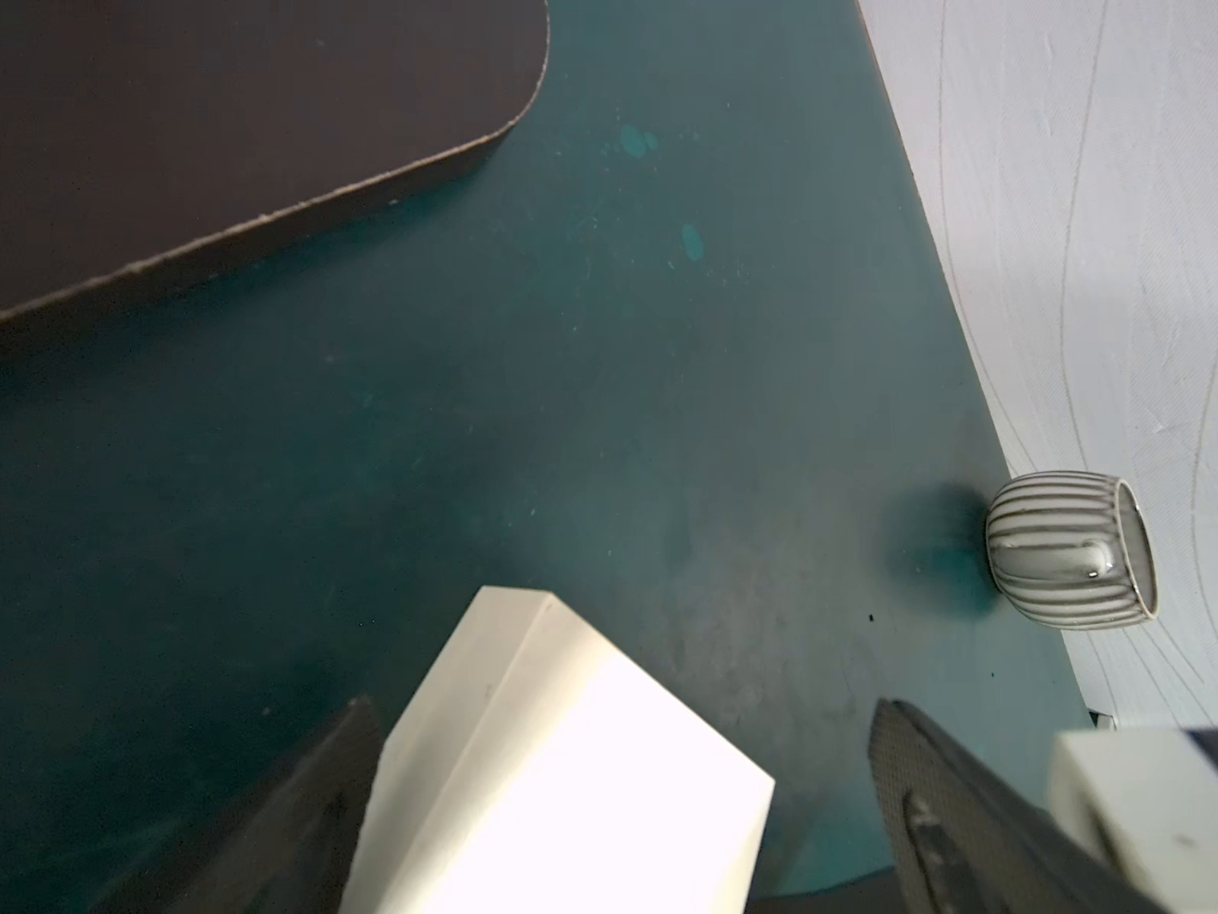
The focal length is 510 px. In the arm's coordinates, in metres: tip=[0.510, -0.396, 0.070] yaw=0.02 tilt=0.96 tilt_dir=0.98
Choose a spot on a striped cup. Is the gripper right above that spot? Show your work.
Striped cup: at (1068, 550)
Going straight down, the gripper lands at: (583, 719)
Offset right in the image ≈ 0.335 m
Offset up in the image ≈ 0.045 m
Image right, in the arm's axes = (cos(yaw), sin(yaw)) = (cos(0.02), sin(0.02)) = (1.000, 0.020)
Image up, in the arm's axes = (-sin(yaw), cos(yaw)) = (-0.020, 1.000)
Move = offset right × image right + offset up × image up = 0.335 × (1.000, 0.020) + 0.045 × (-0.020, 1.000) = (0.334, 0.052) m
New position = tip + move = (0.510, -0.396) + (0.334, 0.052) = (0.844, -0.344) m
Distance to move = √(0.334² + 0.052²) = 0.338 m
Lined up (within 0.02 m)? 0.338 ≥ 0.02, so no
